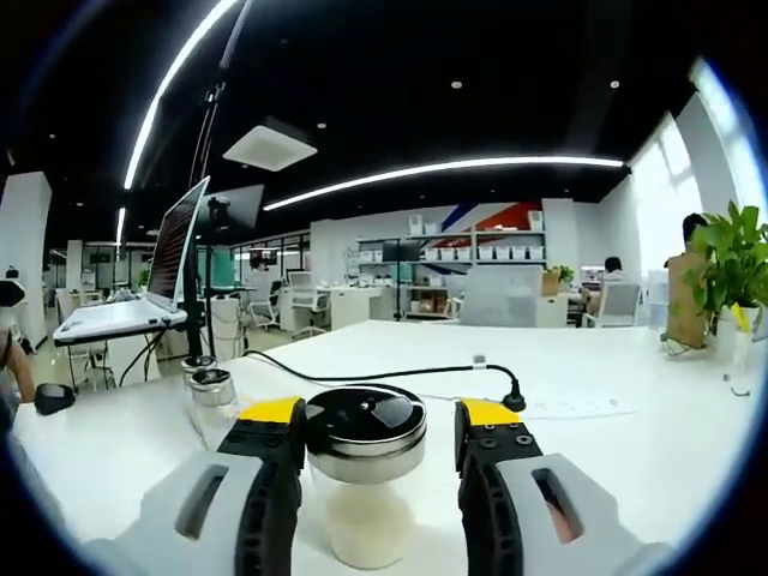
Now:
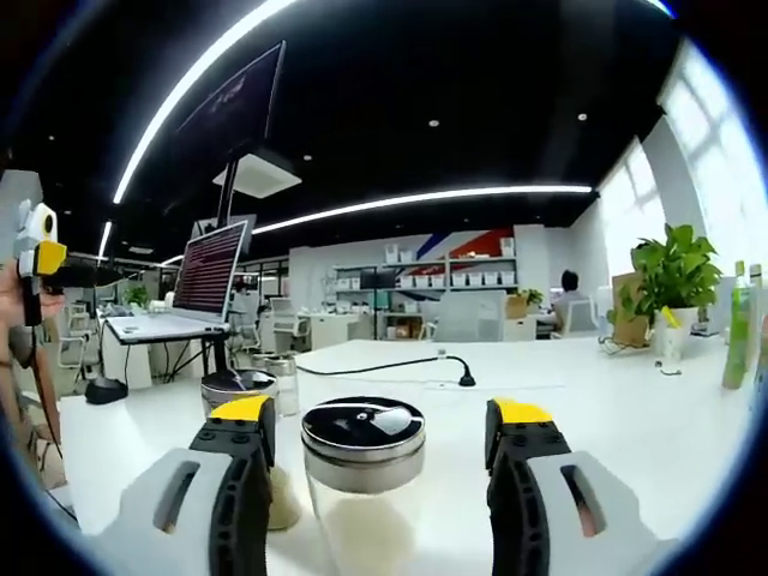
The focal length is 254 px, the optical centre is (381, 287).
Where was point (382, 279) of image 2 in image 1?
[405, 251]
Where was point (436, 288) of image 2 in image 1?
[462, 261]
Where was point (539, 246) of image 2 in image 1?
[568, 221]
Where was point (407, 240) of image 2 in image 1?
[432, 211]
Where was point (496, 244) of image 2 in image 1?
[524, 217]
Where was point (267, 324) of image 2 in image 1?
[285, 299]
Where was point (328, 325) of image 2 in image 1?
[348, 300]
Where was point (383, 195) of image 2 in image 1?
[403, 164]
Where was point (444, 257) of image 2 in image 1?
[470, 229]
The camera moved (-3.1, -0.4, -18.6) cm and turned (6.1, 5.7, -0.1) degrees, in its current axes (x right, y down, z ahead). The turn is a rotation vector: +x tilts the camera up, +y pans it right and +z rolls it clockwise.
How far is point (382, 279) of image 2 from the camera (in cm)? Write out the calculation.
Match in image 1: (405, 251)
Lens distortion: small
With the camera's turn undone = (405, 251) rotated by (-6.1, -5.7, 0.1) degrees = (380, 278)
Shift in x = 380 - 382 = -2 px, too small to triangulate
Estimated depth ≈ 412.5 cm
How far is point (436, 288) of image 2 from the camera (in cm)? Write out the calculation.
Match in image 1: (462, 261)
Lens distortion: small
With the camera's turn undone = (462, 261) rotated by (-6.1, -5.7, 0.1) degrees = (435, 289)
Shift in x = 435 - 436 = -1 px, too small to triangulate
Estimated depth ≈ 513.4 cm
